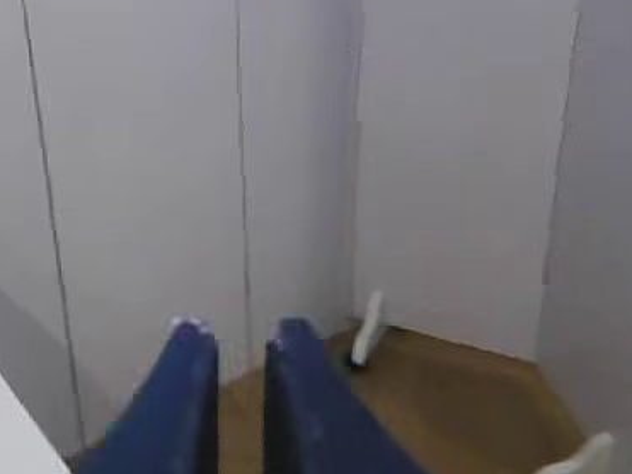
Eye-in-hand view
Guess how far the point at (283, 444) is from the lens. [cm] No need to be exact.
Depth: 9 centimeters.
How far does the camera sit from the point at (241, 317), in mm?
Around 1727 millimeters.
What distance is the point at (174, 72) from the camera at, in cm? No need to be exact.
About 141 centimeters.
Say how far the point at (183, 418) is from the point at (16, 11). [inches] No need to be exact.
About 49 inches.
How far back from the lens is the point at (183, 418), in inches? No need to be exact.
4 inches.
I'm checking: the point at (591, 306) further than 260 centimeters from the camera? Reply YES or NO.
NO
